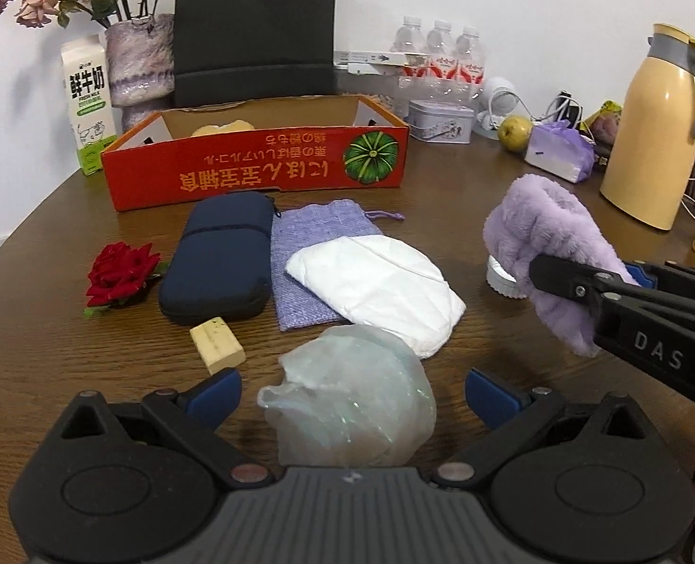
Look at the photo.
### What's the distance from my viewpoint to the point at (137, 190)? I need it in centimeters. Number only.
32.0

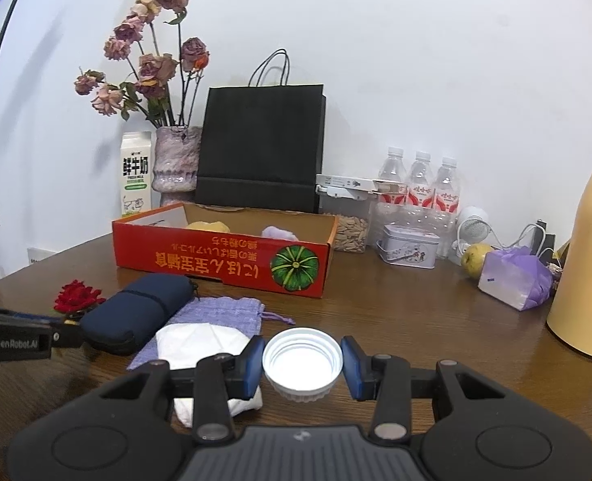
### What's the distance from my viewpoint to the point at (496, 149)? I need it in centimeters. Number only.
58.4

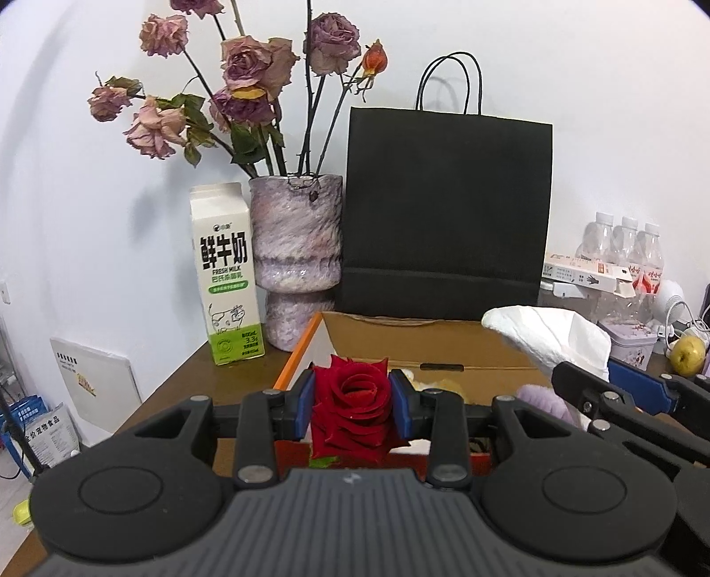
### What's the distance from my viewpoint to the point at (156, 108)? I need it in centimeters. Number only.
26.8

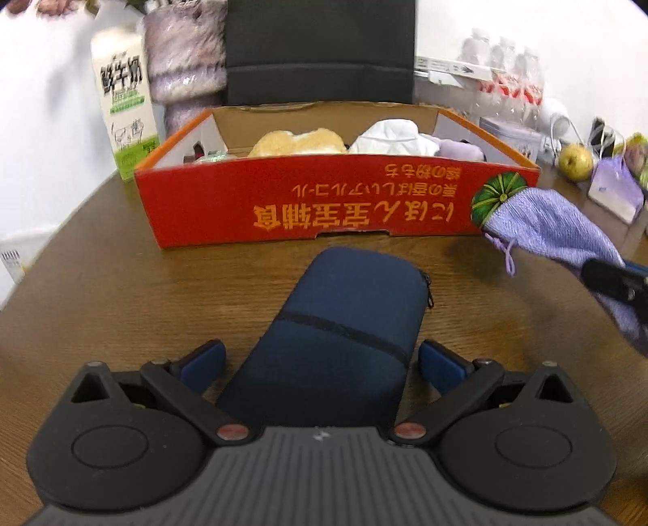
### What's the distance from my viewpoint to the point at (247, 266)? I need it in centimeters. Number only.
21.5

